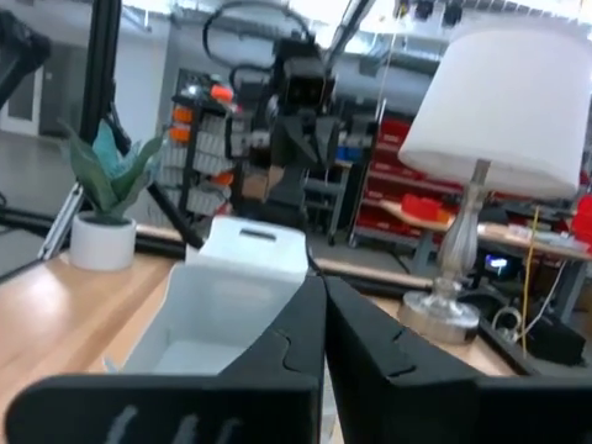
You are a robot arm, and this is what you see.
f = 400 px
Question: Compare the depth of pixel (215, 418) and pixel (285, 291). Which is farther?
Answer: Pixel (285, 291)

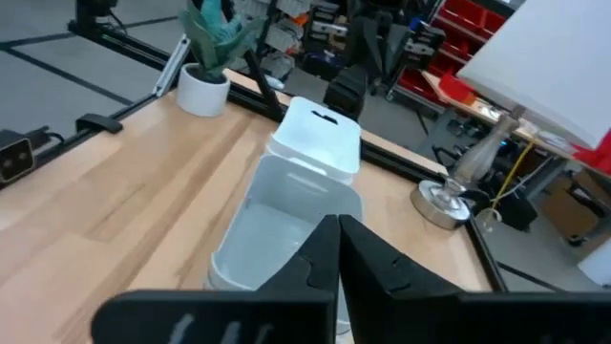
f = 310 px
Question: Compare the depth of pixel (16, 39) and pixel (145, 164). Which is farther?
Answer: Pixel (16, 39)

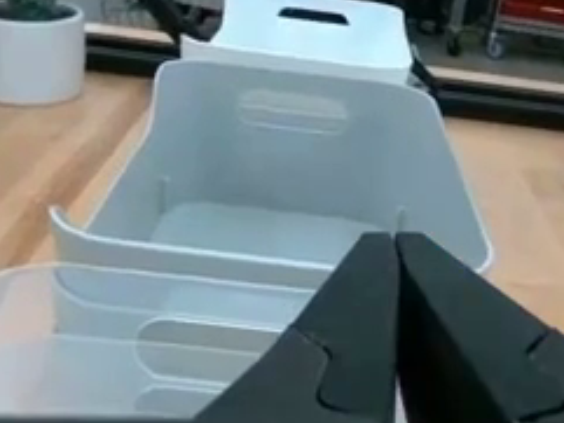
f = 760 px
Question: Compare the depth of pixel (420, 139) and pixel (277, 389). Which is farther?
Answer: Pixel (420, 139)

